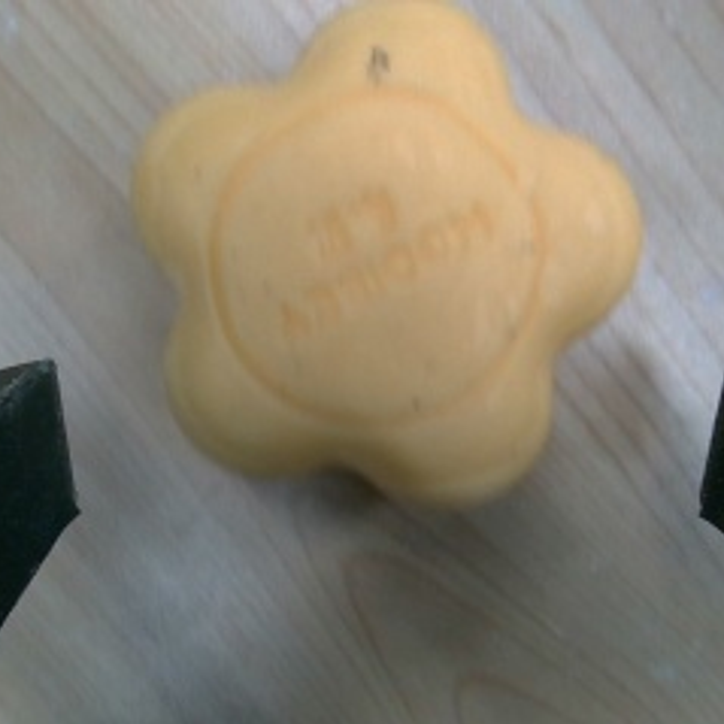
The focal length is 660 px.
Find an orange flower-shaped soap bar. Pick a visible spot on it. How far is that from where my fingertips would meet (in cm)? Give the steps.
Where the fingertips would meet: at (402, 401), depth ≈ 11.2 cm
Orange flower-shaped soap bar: at (392, 234), depth ≈ 7.4 cm
Ahead = object depth - fingertip depth = 7.4 - 11.2 = -3.8 cm
Right of the fingertips ≈ -0.4 cm
Down from the fingertips ≈ -2.1 cm
Distance = √(ahead² + right² + down²) = √((-3.8)² + (-0.4)² + (-2.1)²) = 4.4 cm
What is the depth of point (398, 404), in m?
0.080
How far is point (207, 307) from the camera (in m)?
0.074
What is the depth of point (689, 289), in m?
0.108
